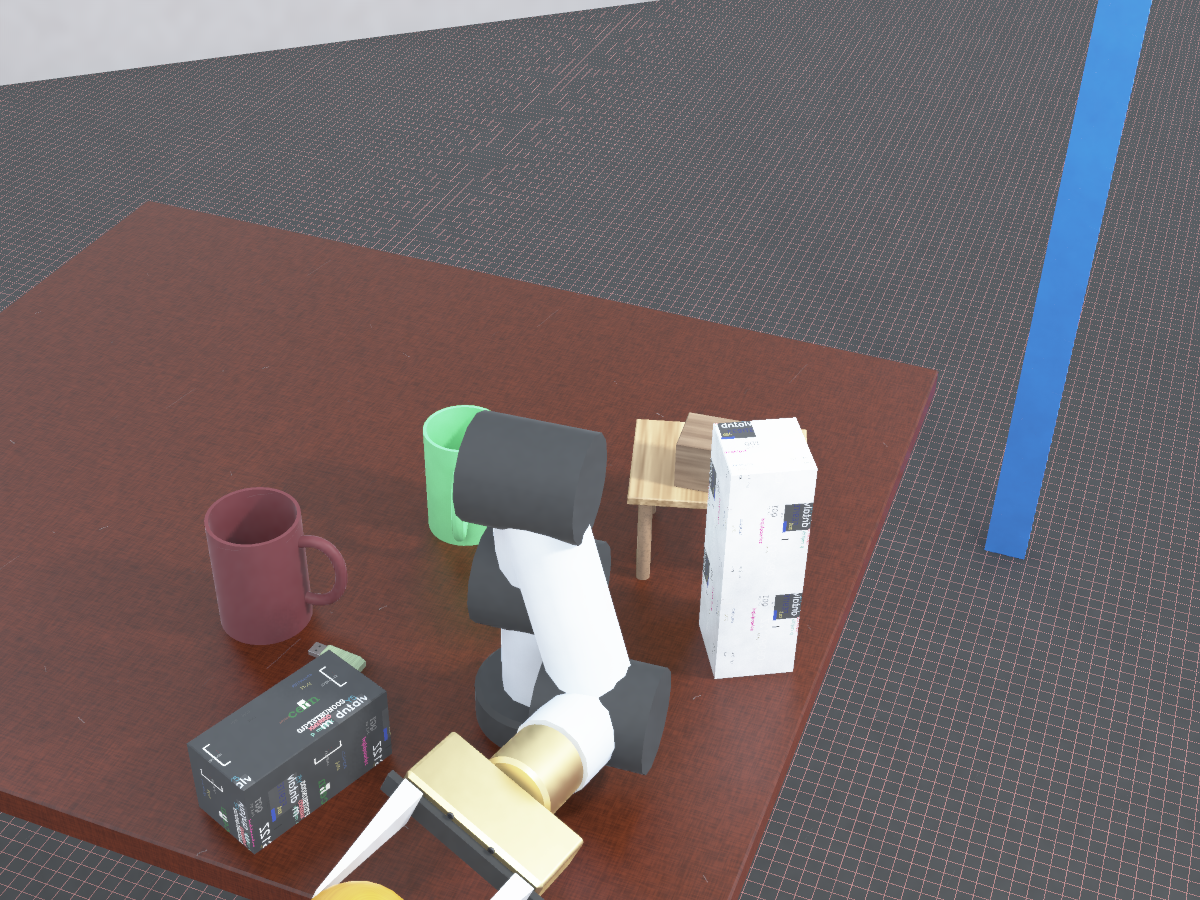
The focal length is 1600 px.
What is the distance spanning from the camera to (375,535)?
1.426m

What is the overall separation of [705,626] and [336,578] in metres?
0.303

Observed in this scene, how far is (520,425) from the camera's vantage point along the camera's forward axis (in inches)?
42.54

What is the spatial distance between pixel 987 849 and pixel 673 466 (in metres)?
0.999

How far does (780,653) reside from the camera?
1281 millimetres

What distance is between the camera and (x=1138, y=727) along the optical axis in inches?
89.53

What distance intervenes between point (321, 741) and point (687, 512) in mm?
448

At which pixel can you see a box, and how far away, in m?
(755, 545), 1.208 m

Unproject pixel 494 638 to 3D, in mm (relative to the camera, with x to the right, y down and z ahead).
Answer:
(-87, 156, 1322)

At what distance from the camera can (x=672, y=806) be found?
1.181 m

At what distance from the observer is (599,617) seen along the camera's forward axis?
1112 millimetres

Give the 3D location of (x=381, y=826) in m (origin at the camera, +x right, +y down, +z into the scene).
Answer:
(-0.135, 0.233, 0.989)

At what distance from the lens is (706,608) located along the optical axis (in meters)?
1.299

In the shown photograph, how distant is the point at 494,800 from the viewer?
1.038 meters

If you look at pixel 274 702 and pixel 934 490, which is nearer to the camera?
pixel 274 702

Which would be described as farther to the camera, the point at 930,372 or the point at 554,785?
the point at 930,372

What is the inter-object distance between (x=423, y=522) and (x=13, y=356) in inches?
20.31
